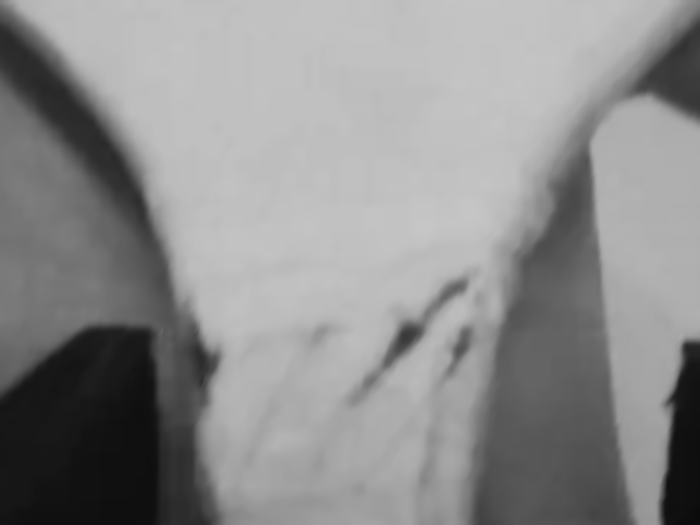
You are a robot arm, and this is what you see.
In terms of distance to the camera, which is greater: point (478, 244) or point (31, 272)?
point (31, 272)
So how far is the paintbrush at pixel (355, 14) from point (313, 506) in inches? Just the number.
1.7
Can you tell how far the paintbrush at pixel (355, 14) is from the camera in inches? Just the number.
4.5
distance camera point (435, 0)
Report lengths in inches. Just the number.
4.5
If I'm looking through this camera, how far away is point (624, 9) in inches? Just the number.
4.3
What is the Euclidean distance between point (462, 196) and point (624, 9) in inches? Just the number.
0.8
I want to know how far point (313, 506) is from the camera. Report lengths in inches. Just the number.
4.2
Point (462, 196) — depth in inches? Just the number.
4.3
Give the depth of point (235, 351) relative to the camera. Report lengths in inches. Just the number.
4.3
